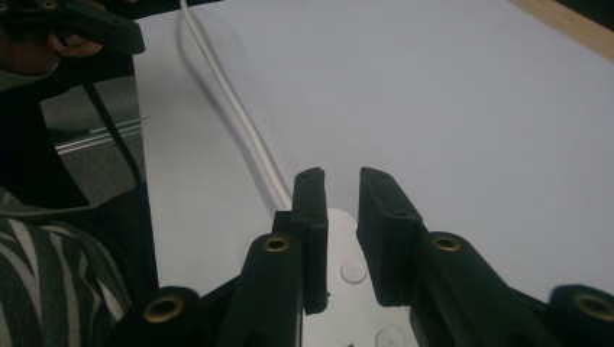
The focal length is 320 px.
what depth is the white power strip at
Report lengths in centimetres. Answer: 17.4 centimetres
